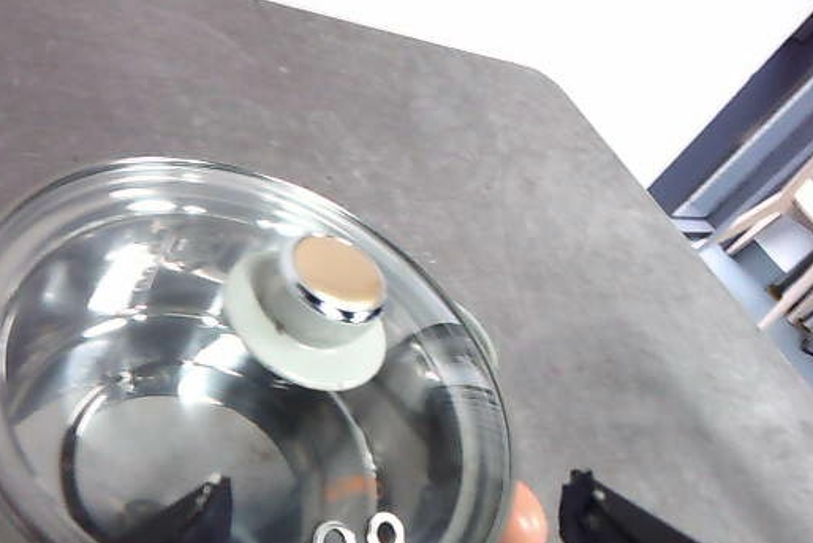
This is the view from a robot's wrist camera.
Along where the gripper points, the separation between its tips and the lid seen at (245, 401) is 260 millimeters.
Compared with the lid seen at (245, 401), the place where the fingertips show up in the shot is lower.
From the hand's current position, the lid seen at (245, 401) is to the left.
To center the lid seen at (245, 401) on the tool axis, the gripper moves 88 millimeters left and 98 millimeters down.
